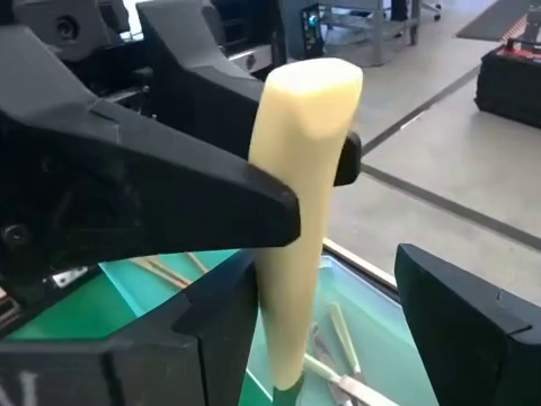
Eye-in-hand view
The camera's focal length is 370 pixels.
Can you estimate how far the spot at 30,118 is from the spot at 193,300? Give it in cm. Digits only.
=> 5.0
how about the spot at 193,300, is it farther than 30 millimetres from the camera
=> yes
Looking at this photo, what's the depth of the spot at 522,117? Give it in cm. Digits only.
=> 223.1
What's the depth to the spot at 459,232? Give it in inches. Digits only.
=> 66.1
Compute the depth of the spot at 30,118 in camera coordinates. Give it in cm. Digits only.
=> 7.9
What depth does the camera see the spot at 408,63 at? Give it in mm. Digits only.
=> 3284
